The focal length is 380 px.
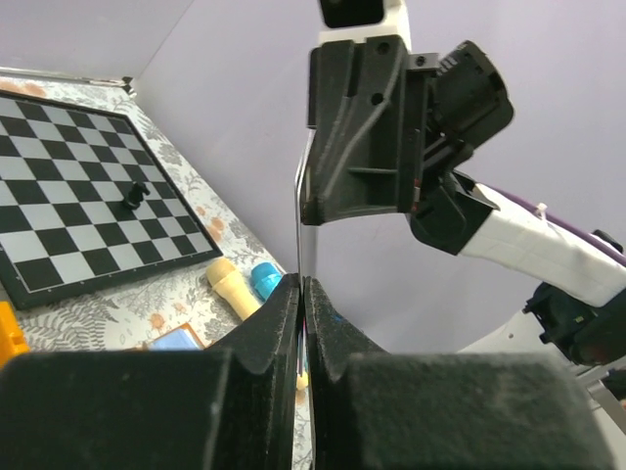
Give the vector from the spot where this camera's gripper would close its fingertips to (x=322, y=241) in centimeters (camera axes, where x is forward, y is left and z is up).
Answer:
(66.4, -3.7, 1.2)

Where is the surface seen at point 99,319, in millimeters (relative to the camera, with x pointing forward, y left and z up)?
(425, 231, -91)

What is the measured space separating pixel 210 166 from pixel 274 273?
0.310 m

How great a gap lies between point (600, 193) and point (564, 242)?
378mm

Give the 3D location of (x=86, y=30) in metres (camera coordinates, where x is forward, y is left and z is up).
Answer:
(0.640, 0.371, 0.350)

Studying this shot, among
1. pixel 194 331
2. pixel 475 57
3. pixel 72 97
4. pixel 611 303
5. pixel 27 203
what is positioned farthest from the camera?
pixel 72 97

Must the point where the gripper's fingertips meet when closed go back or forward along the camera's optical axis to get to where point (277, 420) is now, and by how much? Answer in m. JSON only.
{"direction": "back", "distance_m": 0.093}

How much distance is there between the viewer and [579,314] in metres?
0.414

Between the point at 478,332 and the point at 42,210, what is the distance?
0.773 m

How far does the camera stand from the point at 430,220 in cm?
32.6

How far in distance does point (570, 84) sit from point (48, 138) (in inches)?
30.97

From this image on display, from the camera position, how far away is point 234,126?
0.798 metres

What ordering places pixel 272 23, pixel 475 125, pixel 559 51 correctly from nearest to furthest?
pixel 475 125, pixel 559 51, pixel 272 23

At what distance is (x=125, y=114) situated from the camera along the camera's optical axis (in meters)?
0.733

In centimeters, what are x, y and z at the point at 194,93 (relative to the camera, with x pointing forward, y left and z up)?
(80.9, 23.7, 30.7)

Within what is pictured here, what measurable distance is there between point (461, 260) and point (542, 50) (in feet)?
1.253

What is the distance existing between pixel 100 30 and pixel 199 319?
0.534m

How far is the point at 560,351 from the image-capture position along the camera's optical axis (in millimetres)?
426

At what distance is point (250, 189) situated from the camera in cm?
82.0

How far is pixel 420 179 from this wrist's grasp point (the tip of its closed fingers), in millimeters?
124

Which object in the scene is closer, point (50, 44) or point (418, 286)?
point (50, 44)

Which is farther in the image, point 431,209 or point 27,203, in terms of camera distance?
point 27,203

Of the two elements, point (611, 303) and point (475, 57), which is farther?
point (611, 303)

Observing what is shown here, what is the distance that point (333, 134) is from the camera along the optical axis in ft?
0.646

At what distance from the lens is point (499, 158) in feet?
2.180

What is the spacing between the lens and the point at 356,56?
22.3 centimetres

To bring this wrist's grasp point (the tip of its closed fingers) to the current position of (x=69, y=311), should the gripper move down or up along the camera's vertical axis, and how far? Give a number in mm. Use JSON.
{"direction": "down", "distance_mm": 61}
